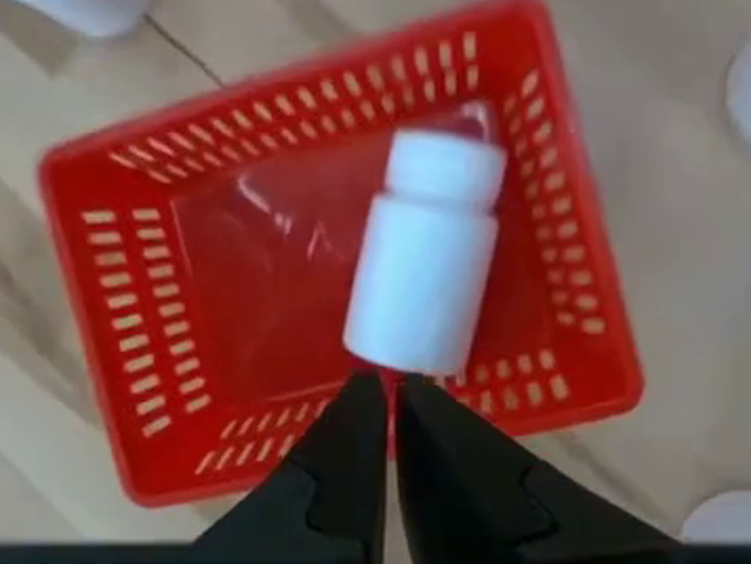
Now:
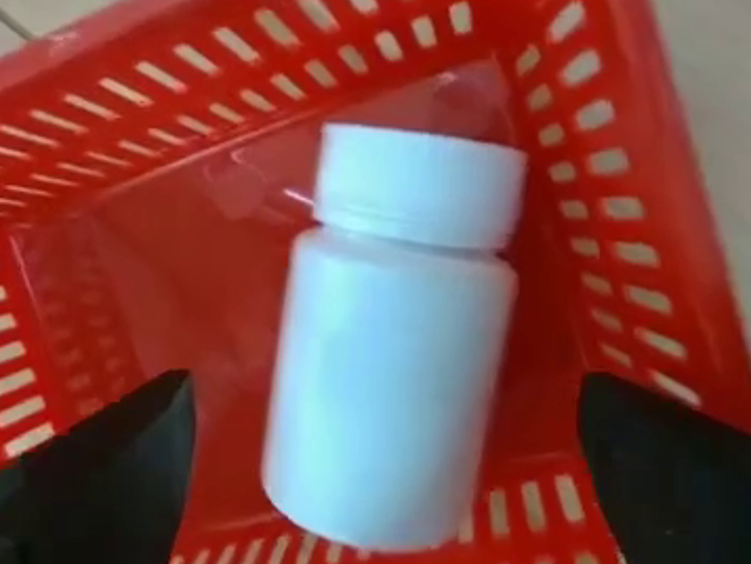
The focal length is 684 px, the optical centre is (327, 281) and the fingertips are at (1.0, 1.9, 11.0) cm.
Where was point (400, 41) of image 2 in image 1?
[436, 86]
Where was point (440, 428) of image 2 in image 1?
[454, 303]
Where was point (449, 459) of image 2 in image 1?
[457, 322]
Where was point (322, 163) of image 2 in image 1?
[393, 152]
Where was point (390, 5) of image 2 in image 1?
[435, 67]
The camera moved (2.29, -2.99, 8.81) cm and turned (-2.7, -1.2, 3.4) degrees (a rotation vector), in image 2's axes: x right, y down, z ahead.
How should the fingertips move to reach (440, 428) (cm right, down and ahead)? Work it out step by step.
Match in image 1: (454, 303)
Lens distortion: small
With the camera's turn undone = (454, 303) rotated by (2.7, 1.2, -3.4) degrees = (469, 263)
Disparity in y = 263 - 428 = -165 px
Pixels from centre = 263 - 281 = -18 px
Depth = (focal length * move down - pixels from centre * move ahead) / disparity = (684 * (-2.99) - (-18) * 8.81) / (-165) = (-2045.16 - (-158.58)) / (-165) = -1886.58 / (-165) = 11.4 cm
Right of the camera = (x - centre x) * depth / focal length = (440 - 327) * 11.4 / 684 = 1.9 cm
Down from the camera = (y - centre y) * depth / focal length = (428 - 281) * 11.4 / 684 = 2.4 cm
Offset = (right, down, depth) - fingertips = (1.9, 2.4, 11.4) - (1.0, 1.9, 11.0) = (0.9, 0.5, 0.4) cm
If I closed now, would that point be between the fingertips? yes
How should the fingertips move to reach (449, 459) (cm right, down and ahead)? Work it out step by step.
Match in image 1: (457, 322)
Lens distortion: small
With the camera's turn undone = (457, 322) rotated by (2.7, 1.2, -3.4) degrees = (473, 282)
Disparity in y = 282 - 459 = -177 px
Pixels from centre = 282 - 281 = 1 px
Depth = (focal length * move down - pixels from centre * move ahead) / disparity = (684 * (-2.99) - 1 * 8.81) / (-177) = (-2045.16 - 8.81) / (-177) = -2053.97 / (-177) = 11.6 cm
Right of the camera = (x - centre x) * depth / focal length = (449 - 327) * 11.6 / 684 = 2.1 cm
Down from the camera = (y - centre y) * depth / focal length = (459 - 281) * 11.6 / 684 = 3.0 cm
Offset = (right, down, depth) - fingertips = (2.1, 3.0, 11.6) - (1.0, 1.9, 11.0) = (1.1, 1.1, 0.6) cm
If I closed now, would that point be between the fingertips? maybe
